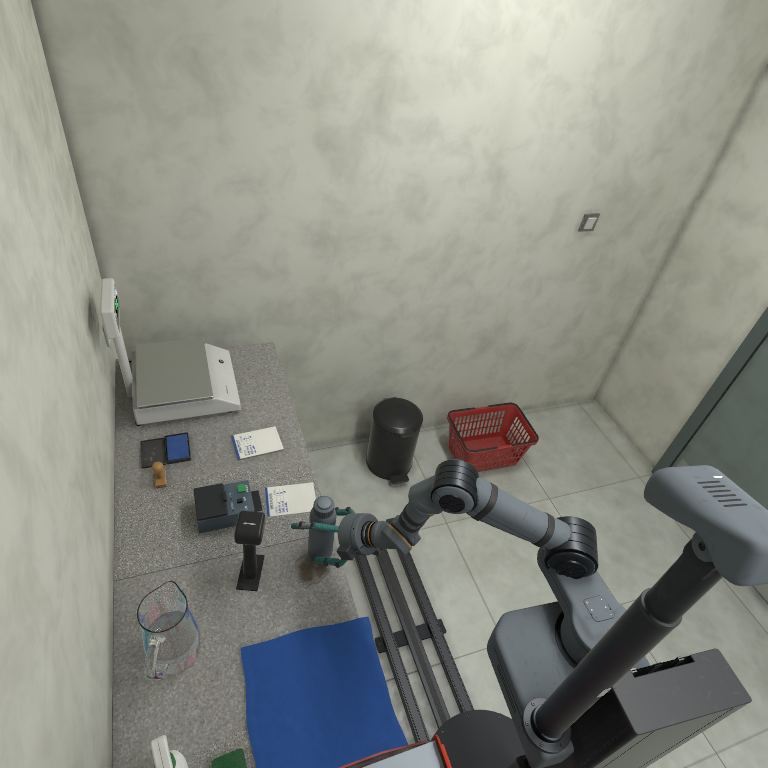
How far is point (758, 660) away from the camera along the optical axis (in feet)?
7.795

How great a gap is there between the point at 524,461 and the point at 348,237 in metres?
1.634

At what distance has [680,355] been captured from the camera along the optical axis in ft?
9.426

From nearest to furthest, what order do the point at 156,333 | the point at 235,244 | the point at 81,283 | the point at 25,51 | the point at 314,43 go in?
the point at 25,51
the point at 81,283
the point at 314,43
the point at 235,244
the point at 156,333

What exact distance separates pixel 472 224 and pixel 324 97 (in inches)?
32.33

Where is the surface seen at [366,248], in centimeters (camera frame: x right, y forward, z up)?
(-7.1, 223.9, 55.2)

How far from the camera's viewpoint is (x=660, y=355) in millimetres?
2996

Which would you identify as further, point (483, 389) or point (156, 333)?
point (483, 389)

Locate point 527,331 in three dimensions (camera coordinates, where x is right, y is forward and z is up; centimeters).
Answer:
(75.8, 290.6, 27.7)

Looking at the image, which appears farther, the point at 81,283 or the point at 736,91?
the point at 736,91

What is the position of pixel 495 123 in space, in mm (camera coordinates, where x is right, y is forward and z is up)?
(417, 2058, 975)

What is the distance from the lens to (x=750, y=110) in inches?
93.14

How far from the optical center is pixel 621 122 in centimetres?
223.5

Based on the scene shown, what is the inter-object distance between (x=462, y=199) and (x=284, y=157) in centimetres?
74.5

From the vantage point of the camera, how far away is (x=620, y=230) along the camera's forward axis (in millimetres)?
2636

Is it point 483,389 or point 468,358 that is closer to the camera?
point 468,358

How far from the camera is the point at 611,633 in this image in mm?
766

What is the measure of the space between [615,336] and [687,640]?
1601 mm

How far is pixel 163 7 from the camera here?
151.0 cm

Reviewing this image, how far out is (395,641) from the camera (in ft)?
7.238

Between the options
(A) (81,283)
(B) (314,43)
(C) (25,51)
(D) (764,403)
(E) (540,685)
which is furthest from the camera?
(D) (764,403)

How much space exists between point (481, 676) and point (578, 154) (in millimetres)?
2151

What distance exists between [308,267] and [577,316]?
1.541 metres
